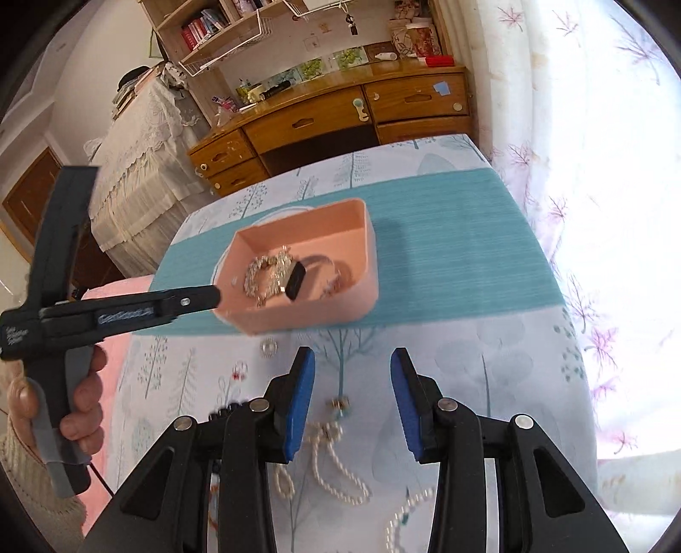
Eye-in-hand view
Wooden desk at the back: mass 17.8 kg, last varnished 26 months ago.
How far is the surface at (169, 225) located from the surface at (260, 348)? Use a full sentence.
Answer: distance from the surface at (169, 225) to the surface at (260, 348) is roughly 1773 millimeters
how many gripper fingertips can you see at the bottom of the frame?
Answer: two
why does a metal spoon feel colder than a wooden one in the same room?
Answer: Metal conducts heat away from your hand faster than wood does.
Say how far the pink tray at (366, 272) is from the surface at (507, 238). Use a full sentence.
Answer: A string stretched from the pink tray at (366, 272) to the surface at (507, 238) would measure 160 millimeters.
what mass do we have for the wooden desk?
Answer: The wooden desk's mass is given as 17.8 kg.
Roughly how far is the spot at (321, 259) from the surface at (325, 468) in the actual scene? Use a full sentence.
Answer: The surface at (325, 468) lies at a distance from the spot at (321, 259) of about 211 millimeters.
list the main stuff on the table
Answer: open bin, bracelets, beaded strands, small rings, patterned tablecloth
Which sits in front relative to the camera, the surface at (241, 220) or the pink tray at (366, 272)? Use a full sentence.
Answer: Of the surface at (241, 220) and the pink tray at (366, 272), the lower depth value goes to the pink tray at (366, 272).
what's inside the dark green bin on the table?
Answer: The bin is actually a peachy pink, and it has bracelet-like jewellery in it.
